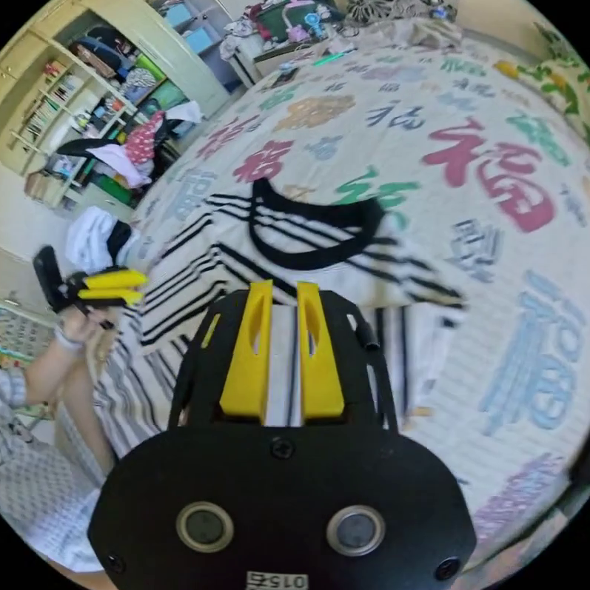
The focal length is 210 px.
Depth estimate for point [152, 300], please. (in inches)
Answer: The camera is separated from point [152, 300] by 12.2 inches.
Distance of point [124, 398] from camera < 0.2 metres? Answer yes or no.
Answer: No.
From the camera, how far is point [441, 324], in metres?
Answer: In camera coordinates, point [441, 324] has a depth of 0.145 metres.
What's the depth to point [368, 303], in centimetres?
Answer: Relative to the camera, point [368, 303] sits at a depth of 17.4 centimetres.
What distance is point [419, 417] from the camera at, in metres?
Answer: Relative to the camera, point [419, 417] sits at a depth of 0.130 metres.
